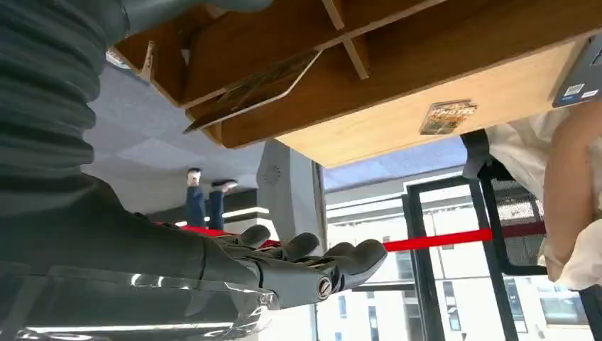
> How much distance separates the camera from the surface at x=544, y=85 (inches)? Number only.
16.1
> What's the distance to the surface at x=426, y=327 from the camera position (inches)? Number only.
115.0
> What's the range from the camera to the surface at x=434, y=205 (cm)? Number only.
331.9
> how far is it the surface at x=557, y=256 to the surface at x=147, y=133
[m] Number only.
2.190
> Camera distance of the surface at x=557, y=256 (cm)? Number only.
73.1
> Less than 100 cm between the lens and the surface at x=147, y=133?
No.
